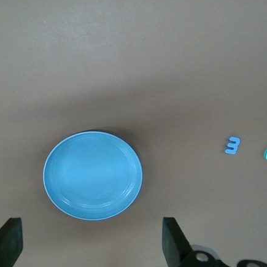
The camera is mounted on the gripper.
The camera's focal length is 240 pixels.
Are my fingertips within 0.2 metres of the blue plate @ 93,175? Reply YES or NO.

NO.

